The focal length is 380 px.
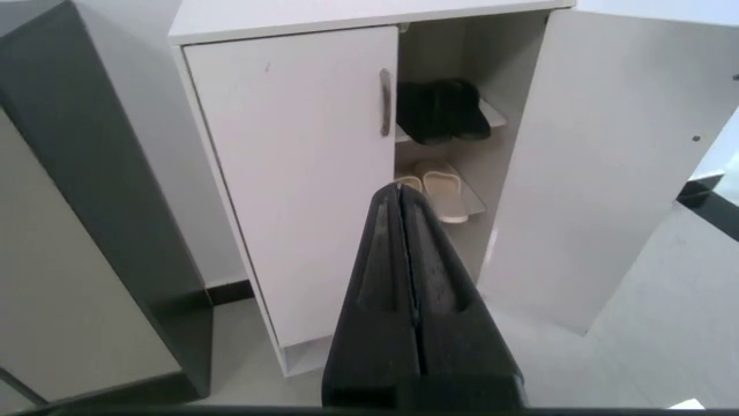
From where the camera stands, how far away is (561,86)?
1.772 feet

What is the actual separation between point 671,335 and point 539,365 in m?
0.367

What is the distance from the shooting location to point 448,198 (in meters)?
0.770

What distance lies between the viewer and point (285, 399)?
0.821 m

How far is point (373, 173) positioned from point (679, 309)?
3.196ft

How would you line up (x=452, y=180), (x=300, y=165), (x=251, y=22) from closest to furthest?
(x=251, y=22)
(x=300, y=165)
(x=452, y=180)

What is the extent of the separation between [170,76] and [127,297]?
0.370 m

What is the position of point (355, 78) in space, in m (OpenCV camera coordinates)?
(-0.016, -0.165, 0.451)

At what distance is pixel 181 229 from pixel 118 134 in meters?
0.277

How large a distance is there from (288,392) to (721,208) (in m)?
1.479

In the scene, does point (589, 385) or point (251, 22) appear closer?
point (251, 22)

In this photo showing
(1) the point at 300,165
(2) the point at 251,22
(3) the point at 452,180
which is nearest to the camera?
(2) the point at 251,22

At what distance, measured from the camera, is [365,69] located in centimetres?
44.8

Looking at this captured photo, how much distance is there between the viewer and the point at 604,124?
1.795 ft

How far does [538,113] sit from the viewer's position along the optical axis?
22.73 inches

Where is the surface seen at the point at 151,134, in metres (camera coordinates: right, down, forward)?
(-0.400, -0.149, 0.690)

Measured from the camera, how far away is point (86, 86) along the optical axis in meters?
0.529

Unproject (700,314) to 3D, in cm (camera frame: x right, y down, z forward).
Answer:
(86.9, 26.0, 97.3)

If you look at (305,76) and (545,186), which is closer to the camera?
(305,76)

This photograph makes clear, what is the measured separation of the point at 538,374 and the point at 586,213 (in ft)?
1.399

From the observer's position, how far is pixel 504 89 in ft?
2.081

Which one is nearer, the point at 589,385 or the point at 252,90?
the point at 252,90

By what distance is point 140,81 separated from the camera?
63.1 centimetres
